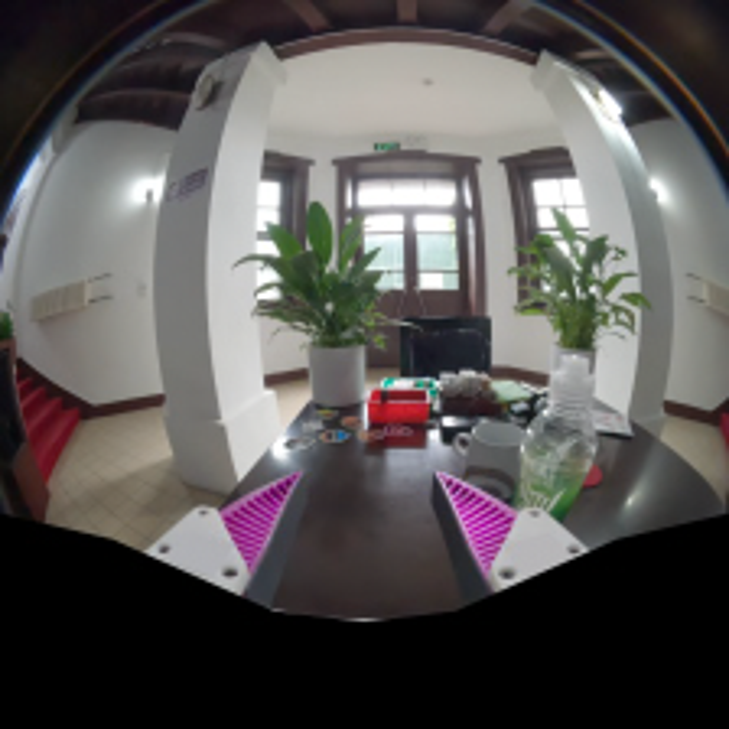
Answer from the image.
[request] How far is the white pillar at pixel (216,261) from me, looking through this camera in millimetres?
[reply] roughly 1158 mm
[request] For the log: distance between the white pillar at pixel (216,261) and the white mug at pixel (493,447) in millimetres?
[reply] roughly 1342 mm
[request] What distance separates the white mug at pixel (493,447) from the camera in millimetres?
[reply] roughly 332 mm
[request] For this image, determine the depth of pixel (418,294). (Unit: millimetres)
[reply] roughly 3678 mm
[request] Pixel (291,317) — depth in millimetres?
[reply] roughly 665 mm
